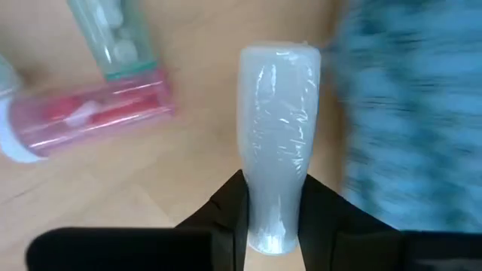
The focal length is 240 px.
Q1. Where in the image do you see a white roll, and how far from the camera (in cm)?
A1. (278, 143), 7.9 centimetres

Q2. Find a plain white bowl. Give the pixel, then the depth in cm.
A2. Not in the image.

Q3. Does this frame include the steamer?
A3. No.

